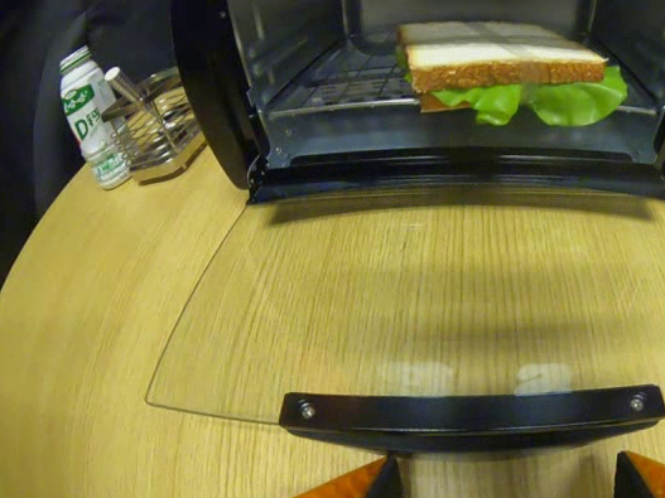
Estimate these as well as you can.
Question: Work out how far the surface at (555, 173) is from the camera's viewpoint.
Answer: 21.1cm

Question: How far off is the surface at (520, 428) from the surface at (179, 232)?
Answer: 28.3cm

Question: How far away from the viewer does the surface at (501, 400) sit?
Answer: 10.8cm

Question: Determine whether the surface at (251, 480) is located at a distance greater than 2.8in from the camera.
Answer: Yes

